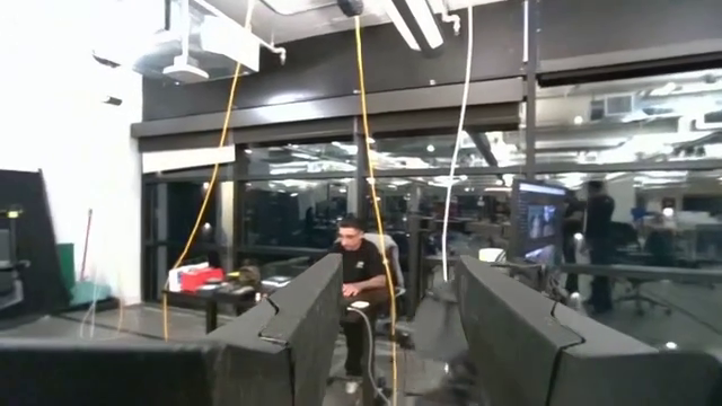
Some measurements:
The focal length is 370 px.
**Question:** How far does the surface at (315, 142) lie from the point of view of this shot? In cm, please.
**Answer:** approx. 363.1 centimetres

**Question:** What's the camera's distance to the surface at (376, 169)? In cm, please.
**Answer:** approx. 349.8 centimetres

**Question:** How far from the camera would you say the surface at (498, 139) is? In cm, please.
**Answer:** approx. 317.0 centimetres

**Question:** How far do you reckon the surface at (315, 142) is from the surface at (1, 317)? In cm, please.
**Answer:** approx. 334.3 centimetres

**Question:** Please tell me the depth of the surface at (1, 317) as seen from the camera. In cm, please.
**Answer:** approx. 337.0 centimetres

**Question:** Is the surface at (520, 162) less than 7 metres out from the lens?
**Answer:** yep

